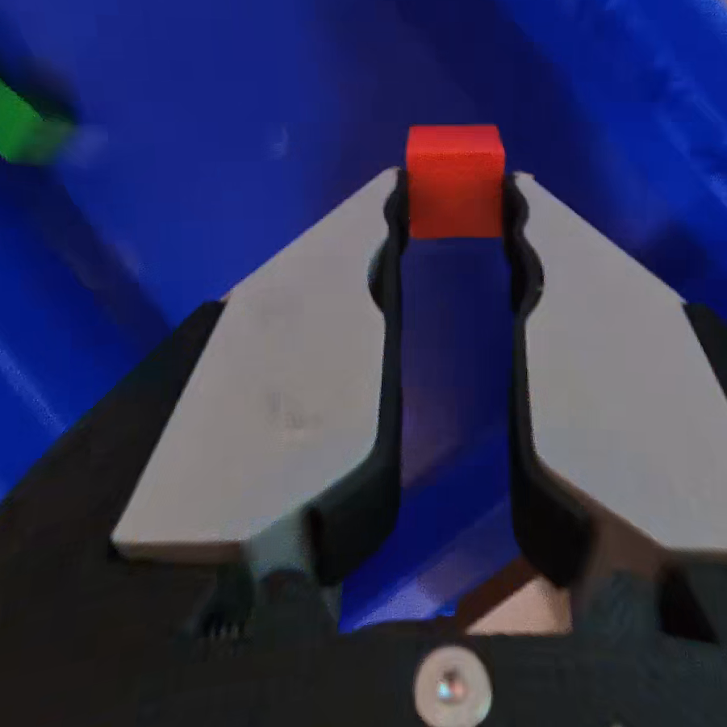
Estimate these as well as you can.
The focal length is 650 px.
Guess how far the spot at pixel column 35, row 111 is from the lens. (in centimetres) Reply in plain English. Seen from the camera, the spot at pixel column 35, row 111 lies at a depth of 22.4 cm.
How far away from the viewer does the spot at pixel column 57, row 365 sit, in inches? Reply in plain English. The camera sees the spot at pixel column 57, row 365 at a depth of 9.1 in.
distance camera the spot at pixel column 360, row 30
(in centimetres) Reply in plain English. The spot at pixel column 360, row 30 is at a depth of 21.0 cm.
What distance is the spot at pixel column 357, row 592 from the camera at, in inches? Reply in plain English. Seen from the camera, the spot at pixel column 357, row 592 lies at a depth of 8.6 in.
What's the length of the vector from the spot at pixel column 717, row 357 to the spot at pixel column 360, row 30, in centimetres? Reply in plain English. The spot at pixel column 360, row 30 lies at a distance from the spot at pixel column 717, row 357 of about 17.9 cm.
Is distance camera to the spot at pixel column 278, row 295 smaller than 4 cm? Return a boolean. False
